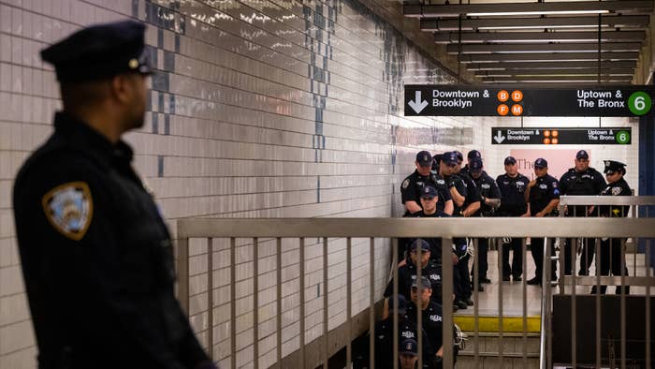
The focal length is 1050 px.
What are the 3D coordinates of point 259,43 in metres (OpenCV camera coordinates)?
(-0.49, -1.01, 7.53)

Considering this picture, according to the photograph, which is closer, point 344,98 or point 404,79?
point 344,98

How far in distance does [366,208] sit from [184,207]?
216 inches

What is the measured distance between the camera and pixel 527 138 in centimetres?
2036

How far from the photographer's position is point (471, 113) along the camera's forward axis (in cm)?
1288

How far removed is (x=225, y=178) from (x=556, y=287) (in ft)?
22.2

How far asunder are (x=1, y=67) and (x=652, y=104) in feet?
33.4

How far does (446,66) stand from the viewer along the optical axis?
1800 cm

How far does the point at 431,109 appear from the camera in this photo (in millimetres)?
12820

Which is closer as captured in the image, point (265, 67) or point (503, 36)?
point (265, 67)

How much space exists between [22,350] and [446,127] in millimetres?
14942

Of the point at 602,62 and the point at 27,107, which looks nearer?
the point at 27,107

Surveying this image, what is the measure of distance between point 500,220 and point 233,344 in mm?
1291

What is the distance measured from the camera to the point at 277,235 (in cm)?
454

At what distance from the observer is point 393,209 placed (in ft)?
43.7

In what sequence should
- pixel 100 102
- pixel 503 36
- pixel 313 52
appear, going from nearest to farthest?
1. pixel 100 102
2. pixel 313 52
3. pixel 503 36

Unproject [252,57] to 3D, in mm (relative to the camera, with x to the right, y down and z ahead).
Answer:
(-531, -895, 7375)

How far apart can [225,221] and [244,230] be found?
0.10 meters

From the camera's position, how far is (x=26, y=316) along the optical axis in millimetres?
4555

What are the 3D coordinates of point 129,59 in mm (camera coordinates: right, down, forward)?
(-417, -263, 2203)

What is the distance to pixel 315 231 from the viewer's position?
4.51m

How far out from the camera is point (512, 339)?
1118cm

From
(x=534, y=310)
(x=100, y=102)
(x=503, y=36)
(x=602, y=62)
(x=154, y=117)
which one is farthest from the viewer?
(x=602, y=62)
